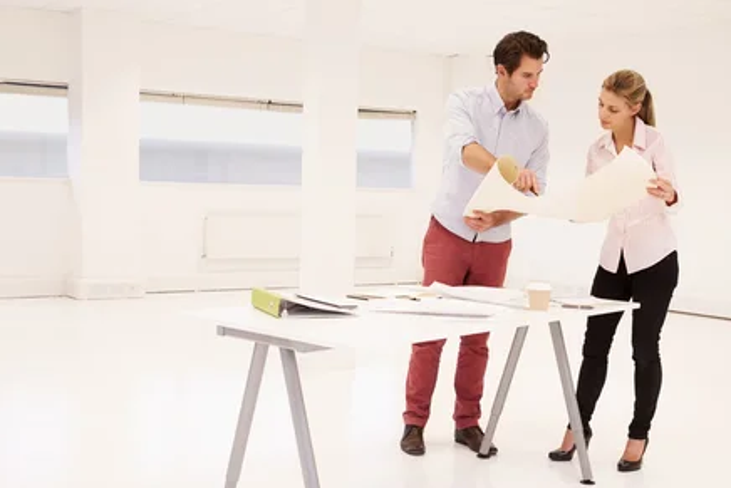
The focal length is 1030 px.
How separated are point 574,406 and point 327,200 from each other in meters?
2.23

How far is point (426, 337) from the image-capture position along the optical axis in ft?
8.15

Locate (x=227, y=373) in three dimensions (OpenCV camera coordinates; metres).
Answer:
(-0.70, 0.66, 5.23)

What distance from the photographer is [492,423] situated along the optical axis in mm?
3655

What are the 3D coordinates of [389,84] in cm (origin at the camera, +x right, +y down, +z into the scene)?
(24, -160, 1049)

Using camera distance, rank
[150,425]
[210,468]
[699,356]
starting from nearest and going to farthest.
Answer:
[210,468]
[150,425]
[699,356]

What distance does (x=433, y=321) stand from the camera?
2.69 metres

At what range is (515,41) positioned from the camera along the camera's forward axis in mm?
3505

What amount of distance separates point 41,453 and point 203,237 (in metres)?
5.92

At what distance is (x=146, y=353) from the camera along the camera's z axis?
19.0ft

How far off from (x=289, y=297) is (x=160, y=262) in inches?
265

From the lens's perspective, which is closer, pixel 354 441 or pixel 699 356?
pixel 354 441

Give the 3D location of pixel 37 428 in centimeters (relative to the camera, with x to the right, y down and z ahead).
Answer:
(-126, 71, 393)

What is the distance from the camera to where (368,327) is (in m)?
2.53

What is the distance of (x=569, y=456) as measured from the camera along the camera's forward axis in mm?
3690

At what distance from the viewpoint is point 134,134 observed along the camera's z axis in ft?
28.9

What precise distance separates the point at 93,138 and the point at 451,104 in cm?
554

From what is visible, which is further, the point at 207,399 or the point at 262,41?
the point at 262,41

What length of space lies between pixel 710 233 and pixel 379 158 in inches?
145

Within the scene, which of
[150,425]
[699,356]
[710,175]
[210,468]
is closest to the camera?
[210,468]

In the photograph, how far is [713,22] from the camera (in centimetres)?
835

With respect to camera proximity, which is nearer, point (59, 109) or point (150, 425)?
point (150, 425)

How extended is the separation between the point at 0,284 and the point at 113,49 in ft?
7.10
